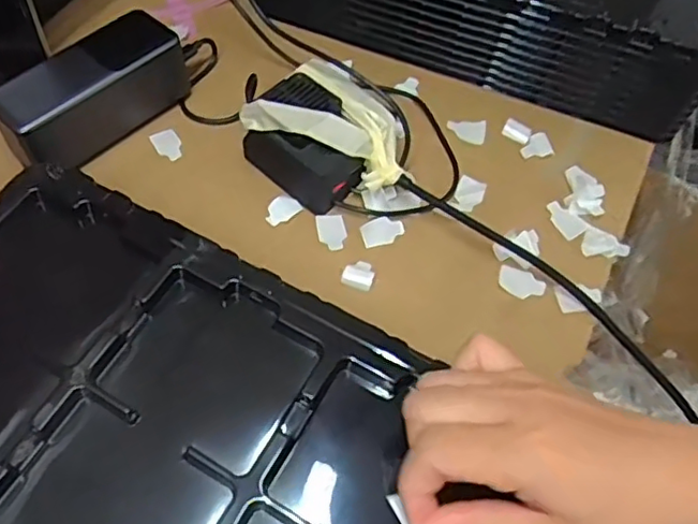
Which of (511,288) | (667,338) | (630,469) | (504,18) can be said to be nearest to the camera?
(630,469)

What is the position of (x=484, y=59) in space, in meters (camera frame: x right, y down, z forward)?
(0.096, -0.145, 0.483)

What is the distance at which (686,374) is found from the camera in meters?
1.009

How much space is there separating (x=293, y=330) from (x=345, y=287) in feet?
0.212

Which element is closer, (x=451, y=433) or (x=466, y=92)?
(x=451, y=433)

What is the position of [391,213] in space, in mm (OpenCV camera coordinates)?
(27, -32, 431)

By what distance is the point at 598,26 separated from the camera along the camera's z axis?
434mm

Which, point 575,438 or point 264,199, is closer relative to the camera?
point 575,438

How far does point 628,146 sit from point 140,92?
34.0 centimetres

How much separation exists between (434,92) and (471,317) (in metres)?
0.181

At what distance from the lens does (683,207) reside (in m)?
0.847

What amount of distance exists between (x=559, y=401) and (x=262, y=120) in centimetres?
23.7

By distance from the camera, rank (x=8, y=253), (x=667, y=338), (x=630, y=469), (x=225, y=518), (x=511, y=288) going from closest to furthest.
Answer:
(x=630, y=469), (x=225, y=518), (x=8, y=253), (x=511, y=288), (x=667, y=338)

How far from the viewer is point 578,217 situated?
0.441 metres

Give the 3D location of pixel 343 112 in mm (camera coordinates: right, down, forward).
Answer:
(-4, -94, 413)

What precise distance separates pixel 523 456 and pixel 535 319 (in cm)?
16.1

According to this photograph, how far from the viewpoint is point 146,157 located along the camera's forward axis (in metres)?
0.443

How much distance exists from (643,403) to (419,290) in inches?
29.06

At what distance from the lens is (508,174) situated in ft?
1.511

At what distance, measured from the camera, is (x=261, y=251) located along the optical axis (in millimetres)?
407

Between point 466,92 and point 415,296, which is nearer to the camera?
point 415,296

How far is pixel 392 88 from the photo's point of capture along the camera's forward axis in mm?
485

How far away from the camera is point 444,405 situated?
0.927 ft
